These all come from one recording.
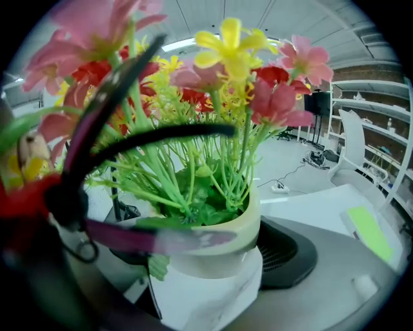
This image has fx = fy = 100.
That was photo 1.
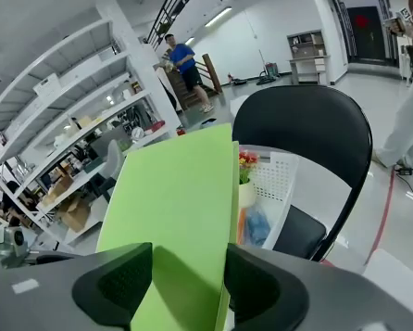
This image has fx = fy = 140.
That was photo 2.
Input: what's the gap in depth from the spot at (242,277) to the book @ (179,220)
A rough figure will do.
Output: 3 cm
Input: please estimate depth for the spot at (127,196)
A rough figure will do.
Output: 12 cm
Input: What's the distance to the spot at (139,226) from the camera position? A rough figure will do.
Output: 11 cm
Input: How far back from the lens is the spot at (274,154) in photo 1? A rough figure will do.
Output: 179 cm
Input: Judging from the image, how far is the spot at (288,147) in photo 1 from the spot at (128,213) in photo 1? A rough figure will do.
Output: 319 cm
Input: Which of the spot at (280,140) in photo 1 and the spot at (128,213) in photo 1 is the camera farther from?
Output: The spot at (280,140) in photo 1
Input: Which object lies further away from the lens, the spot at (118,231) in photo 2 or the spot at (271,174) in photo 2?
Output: The spot at (271,174) in photo 2
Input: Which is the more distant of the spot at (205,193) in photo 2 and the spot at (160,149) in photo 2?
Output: The spot at (160,149) in photo 2
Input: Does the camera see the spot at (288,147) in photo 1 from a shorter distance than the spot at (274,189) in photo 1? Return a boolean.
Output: False
